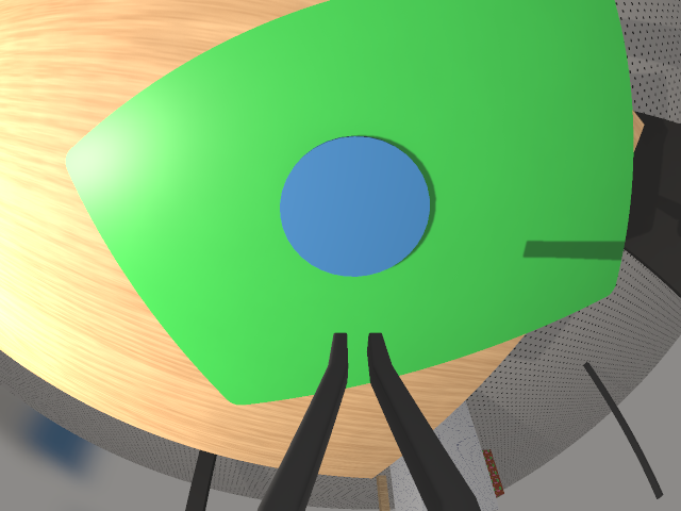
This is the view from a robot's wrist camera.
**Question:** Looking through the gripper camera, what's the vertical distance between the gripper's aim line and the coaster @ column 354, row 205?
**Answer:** up: 3.3 cm

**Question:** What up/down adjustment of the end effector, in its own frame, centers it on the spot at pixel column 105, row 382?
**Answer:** down: 21.1 cm

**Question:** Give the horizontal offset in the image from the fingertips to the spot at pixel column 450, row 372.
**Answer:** right: 11.2 cm

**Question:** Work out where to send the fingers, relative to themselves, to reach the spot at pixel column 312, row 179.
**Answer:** left: 2.5 cm, then up: 5.1 cm, then forward: 9.1 cm

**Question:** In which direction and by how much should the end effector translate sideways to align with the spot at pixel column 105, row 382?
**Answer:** left: 34.0 cm

